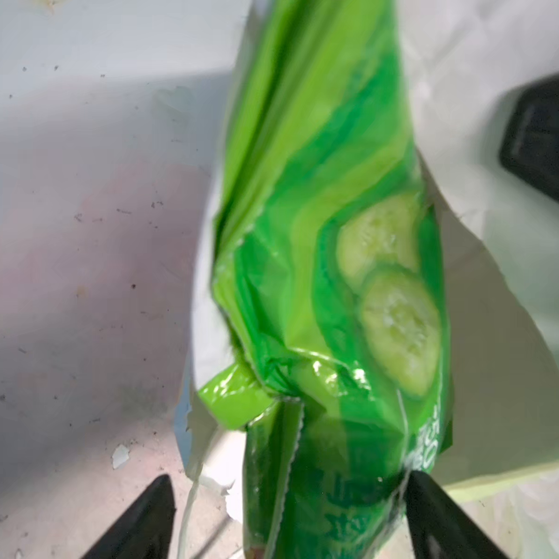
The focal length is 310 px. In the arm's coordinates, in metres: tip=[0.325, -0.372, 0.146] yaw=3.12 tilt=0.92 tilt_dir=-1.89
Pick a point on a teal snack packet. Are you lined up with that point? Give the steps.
Teal snack packet: at (321, 272)
Spot straight below the gripper: (286, 487)
Error right in the picture ≈ -0.004 m
Error up in the picture ≈ 0.049 m
Picture right, in the arm's axes = (cos(yaw), sin(yaw)) = (cos(3.12), sin(3.12)) = (-1.000, 0.022)
Picture up, in the arm's axes = (-sin(yaw), cos(yaw)) = (-0.022, -1.000)
Move = error right × picture right + error up × picture up = -0.004 × (-1.000, 0.022) + 0.049 × (-0.022, -1.000) = (0.003, -0.049) m
New position = tip + move = (0.325, -0.372) + (0.003, -0.049) = (0.328, -0.421) m
Distance to move = √(0.003² + (-0.049)²) = 0.049 m
Lined up (within 0.02 m)? 0.049 ≥ 0.02, so no
